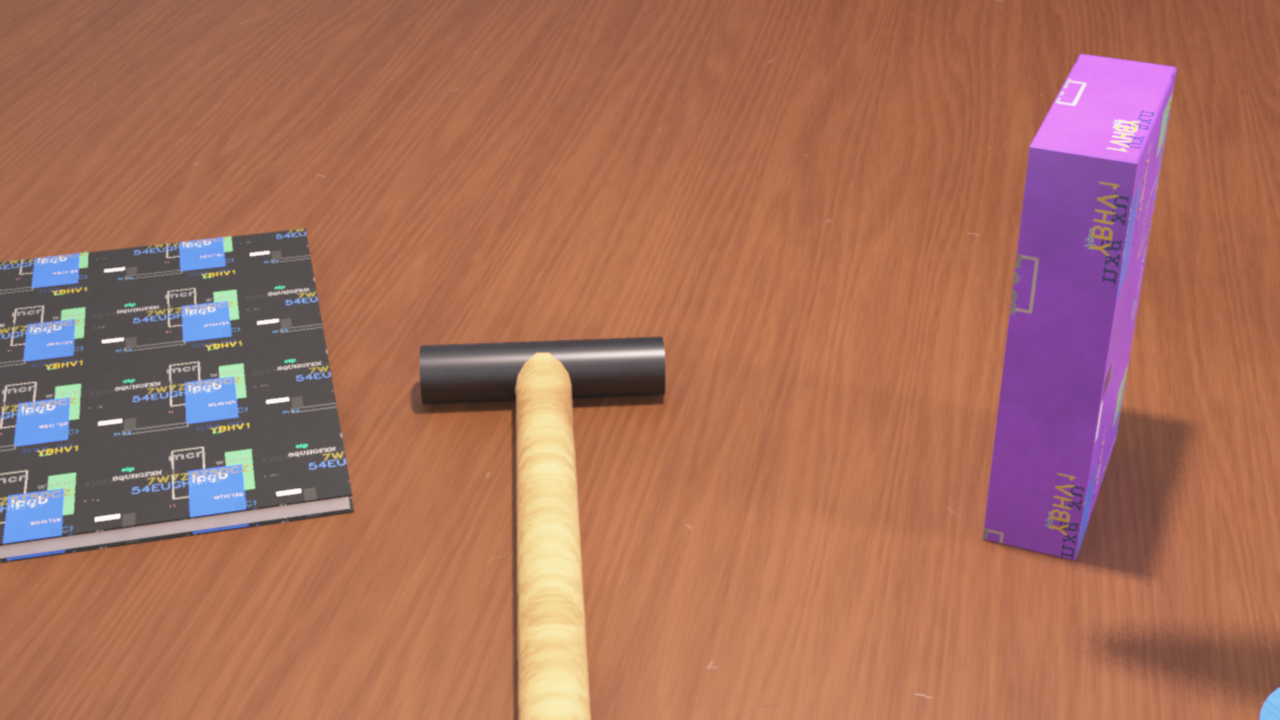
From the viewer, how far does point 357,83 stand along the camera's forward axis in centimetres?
112.6

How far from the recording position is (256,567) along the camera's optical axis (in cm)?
69.8

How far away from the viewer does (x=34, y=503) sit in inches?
28.33

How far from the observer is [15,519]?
27.96 inches

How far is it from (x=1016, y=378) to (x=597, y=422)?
0.663 ft

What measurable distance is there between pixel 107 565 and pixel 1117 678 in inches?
15.45

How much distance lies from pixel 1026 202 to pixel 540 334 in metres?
0.294

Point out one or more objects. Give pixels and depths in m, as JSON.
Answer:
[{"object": "hammer", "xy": [546, 485], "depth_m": 0.701}]

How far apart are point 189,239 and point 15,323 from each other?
122 millimetres

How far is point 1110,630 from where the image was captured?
66.2 centimetres

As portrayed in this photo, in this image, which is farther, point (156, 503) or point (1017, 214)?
point (1017, 214)

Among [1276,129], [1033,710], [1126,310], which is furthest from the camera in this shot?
[1276,129]

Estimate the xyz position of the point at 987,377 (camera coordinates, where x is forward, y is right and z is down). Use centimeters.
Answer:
(81.7, 16.2, 0.8)

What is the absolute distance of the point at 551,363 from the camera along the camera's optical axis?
782mm

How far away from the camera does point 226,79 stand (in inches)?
44.60

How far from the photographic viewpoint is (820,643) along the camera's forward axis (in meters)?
0.657

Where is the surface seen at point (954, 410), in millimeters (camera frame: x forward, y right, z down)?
(793, 142, 23)

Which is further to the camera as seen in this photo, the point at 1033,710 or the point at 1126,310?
the point at 1126,310
